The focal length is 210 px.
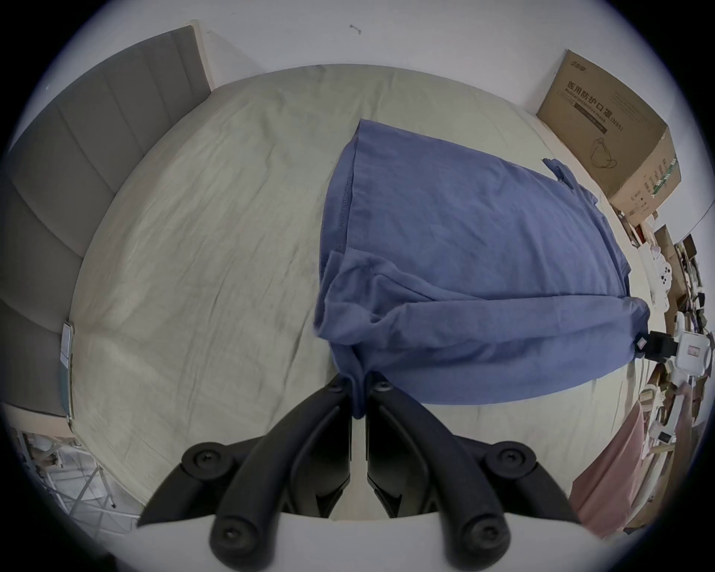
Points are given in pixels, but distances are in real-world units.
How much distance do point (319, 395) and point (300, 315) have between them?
0.08m

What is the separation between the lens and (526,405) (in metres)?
0.13

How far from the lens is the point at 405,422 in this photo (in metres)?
0.06

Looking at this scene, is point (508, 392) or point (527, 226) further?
point (527, 226)

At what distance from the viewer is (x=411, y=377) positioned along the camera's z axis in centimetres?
13.6

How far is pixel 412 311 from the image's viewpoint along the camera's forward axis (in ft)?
0.48

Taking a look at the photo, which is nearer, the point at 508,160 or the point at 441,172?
the point at 441,172

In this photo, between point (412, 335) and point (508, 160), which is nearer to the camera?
point (412, 335)

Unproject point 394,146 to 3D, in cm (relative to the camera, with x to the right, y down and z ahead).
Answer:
(4.8, -18.4, 23.6)

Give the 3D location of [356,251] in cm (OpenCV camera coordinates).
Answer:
(-0.2, -2.9, 17.1)

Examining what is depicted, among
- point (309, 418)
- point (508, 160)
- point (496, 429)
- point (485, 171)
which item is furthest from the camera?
point (508, 160)

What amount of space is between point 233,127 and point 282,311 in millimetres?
371

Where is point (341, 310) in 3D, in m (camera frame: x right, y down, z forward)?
(-0.011, 0.016, 0.144)

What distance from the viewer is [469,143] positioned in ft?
0.89

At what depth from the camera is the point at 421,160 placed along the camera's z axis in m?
0.23

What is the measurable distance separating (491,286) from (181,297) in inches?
11.40

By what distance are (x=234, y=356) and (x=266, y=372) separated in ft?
0.10

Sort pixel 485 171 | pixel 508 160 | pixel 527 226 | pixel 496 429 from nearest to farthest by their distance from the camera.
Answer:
1. pixel 496 429
2. pixel 527 226
3. pixel 485 171
4. pixel 508 160

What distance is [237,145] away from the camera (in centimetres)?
24.2

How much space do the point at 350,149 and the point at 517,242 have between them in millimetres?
231

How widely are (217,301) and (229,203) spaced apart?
4.50 inches

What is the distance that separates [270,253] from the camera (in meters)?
0.17

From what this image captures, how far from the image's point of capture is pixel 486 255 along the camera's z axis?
0.18 meters
